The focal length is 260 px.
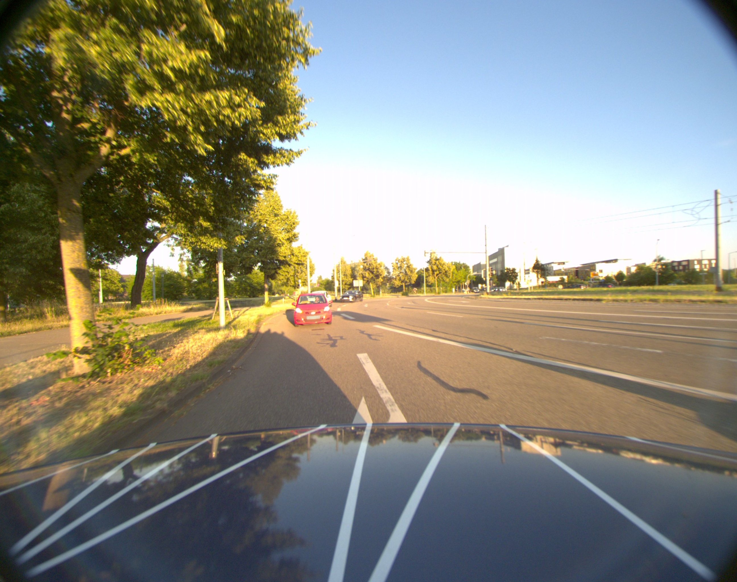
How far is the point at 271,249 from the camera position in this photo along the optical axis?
70.7 feet

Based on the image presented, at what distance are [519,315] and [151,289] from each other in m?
70.7

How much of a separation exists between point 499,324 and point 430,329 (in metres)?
2.79

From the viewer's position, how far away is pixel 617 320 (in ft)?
31.1

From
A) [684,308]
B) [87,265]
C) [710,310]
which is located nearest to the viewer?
[710,310]

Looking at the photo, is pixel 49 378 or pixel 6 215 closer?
pixel 49 378

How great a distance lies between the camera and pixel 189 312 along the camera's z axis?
22.1 m

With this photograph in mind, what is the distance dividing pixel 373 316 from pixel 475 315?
215 inches

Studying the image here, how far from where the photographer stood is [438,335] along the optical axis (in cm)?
865

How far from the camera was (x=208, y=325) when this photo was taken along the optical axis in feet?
41.0

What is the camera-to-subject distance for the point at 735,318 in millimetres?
8799

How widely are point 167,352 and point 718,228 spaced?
38.8m

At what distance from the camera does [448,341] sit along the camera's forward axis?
7.71 m

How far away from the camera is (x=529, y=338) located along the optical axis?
7.41 meters

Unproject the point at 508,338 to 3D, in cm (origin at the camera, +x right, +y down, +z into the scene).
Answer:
(409, 131, 765)

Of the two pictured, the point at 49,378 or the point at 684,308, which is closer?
the point at 49,378

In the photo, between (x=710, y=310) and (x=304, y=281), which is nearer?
(x=710, y=310)

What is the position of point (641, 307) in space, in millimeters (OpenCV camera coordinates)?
(13420, 657, 12818)

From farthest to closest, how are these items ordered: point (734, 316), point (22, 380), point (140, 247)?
point (734, 316) → point (140, 247) → point (22, 380)

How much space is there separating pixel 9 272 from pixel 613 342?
22.3 m

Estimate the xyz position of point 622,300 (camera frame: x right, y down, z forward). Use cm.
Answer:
(1460, 36, 1494)

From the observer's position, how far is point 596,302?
15.8 m

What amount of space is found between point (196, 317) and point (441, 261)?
5290 centimetres
